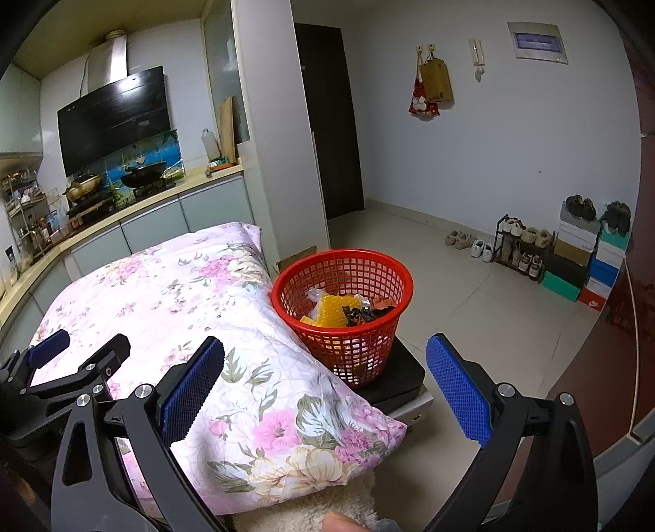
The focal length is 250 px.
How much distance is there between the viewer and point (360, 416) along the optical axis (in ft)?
0.71

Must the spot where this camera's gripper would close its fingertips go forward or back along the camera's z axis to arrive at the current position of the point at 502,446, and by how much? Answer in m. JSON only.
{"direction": "back", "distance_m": 0.090}

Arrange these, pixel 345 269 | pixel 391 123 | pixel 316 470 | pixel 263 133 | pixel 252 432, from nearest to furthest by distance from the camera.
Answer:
pixel 316 470 < pixel 252 432 < pixel 345 269 < pixel 263 133 < pixel 391 123

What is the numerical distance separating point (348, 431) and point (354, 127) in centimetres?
259.7

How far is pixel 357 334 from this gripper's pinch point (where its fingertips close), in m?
0.16

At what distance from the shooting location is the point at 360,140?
7.577ft

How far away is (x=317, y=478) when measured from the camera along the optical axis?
0.447 feet

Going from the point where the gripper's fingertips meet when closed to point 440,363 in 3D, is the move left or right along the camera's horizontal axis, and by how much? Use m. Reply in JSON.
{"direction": "right", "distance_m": 0.047}

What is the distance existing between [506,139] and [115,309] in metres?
2.05

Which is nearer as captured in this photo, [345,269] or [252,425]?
[252,425]

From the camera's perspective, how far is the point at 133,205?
101.0 cm

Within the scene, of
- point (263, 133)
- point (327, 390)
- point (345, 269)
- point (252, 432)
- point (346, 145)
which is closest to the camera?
point (252, 432)

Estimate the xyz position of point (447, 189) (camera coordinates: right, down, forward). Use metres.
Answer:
(0.995, -0.649, 1.812)

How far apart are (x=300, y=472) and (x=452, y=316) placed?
3.936 feet

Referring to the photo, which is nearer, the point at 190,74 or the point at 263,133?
the point at 263,133

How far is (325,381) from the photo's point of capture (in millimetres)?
232

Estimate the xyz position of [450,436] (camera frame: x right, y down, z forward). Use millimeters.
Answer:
(420, 563, 627)

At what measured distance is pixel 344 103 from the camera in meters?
2.07

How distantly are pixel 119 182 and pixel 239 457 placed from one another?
1.93 m

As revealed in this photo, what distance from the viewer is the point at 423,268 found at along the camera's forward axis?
153.8 cm

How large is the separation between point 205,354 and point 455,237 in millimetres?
1913

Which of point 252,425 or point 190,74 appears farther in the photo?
point 190,74

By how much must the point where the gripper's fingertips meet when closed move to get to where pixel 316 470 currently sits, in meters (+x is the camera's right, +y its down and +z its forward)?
(-0.008, 0.111, 0.012)

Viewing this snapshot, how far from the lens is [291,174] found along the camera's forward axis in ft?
3.88

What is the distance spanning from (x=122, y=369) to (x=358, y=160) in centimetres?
260.1

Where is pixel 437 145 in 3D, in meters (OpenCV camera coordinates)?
(0.888, -0.980, 1.688)

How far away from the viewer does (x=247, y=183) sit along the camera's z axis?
1317 millimetres
